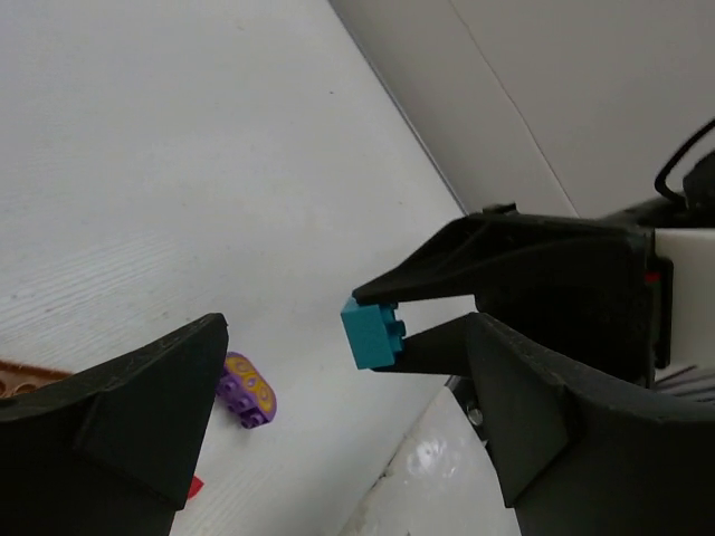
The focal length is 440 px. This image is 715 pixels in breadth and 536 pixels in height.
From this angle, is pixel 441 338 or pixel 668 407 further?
pixel 441 338

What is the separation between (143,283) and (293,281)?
144 mm

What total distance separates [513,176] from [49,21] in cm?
68.1

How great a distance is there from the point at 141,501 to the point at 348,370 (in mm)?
351

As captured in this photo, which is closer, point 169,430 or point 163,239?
point 169,430

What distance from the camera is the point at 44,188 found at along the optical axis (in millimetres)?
312

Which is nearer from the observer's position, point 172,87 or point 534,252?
point 534,252

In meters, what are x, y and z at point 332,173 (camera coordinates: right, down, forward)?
(-0.036, -0.129, 0.559)

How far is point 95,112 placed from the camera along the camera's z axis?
365mm

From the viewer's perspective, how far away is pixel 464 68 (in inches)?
30.07

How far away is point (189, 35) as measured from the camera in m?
0.483

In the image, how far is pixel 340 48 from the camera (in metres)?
0.722

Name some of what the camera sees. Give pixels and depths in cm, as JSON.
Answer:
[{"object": "purple-and-yellow lego", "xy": [247, 390], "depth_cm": 32.1}]

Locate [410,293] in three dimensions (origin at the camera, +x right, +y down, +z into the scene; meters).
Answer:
(0.023, 0.009, 0.206)

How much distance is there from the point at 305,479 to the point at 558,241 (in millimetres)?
280

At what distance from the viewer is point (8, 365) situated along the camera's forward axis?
0.248 metres

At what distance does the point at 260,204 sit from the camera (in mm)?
451

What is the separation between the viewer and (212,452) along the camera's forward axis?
1.038 feet
